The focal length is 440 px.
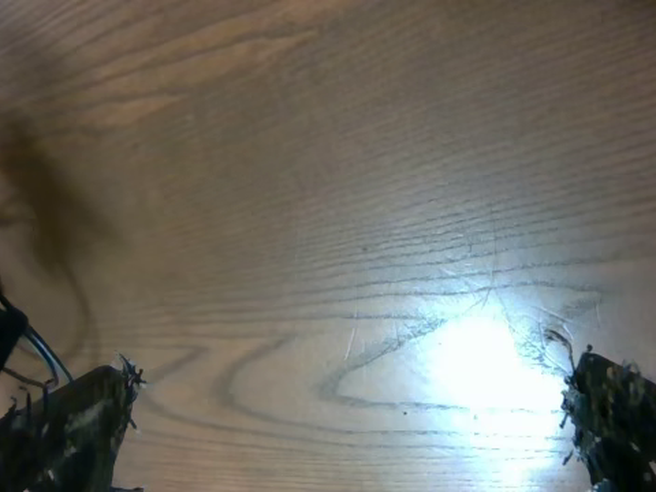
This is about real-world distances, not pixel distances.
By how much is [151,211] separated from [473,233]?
23.3 cm

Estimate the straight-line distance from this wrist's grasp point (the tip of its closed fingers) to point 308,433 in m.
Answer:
0.261

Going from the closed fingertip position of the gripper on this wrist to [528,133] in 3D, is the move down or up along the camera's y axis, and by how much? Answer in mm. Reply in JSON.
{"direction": "up", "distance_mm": 91}

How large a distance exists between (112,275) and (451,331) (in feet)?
0.907

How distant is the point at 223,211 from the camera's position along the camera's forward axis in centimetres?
30.8

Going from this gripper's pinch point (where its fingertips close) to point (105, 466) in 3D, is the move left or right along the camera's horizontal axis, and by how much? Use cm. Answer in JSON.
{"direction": "left", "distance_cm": 4.6}

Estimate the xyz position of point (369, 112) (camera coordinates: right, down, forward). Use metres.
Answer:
(0.024, -0.075, 0.249)

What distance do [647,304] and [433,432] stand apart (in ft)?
0.485

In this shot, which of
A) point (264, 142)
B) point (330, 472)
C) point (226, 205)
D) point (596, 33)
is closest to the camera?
point (596, 33)

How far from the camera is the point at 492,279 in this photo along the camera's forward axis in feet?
0.809

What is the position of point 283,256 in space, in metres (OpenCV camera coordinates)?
(-0.030, 0.007, 0.298)

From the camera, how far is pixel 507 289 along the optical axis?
0.802 feet

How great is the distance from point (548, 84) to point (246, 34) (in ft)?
0.564

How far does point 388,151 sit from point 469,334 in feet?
0.384

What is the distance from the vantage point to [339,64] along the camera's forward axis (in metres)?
0.248

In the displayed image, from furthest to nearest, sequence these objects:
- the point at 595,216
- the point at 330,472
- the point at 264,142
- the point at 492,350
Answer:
the point at 330,472
the point at 264,142
the point at 492,350
the point at 595,216

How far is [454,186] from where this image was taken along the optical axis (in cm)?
24.1

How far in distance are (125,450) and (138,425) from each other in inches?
1.75

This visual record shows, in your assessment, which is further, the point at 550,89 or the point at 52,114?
the point at 52,114

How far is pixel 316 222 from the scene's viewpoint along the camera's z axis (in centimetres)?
28.1

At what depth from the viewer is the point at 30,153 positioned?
0.372 meters

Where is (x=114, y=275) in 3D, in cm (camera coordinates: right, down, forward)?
(-17.8, 2.4, 37.1)

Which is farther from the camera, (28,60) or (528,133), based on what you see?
(28,60)

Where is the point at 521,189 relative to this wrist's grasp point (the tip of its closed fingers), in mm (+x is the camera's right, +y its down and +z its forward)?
(99, -64, 133)

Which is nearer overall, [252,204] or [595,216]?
[595,216]

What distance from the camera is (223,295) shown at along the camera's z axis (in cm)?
32.9

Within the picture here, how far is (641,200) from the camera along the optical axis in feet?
0.681
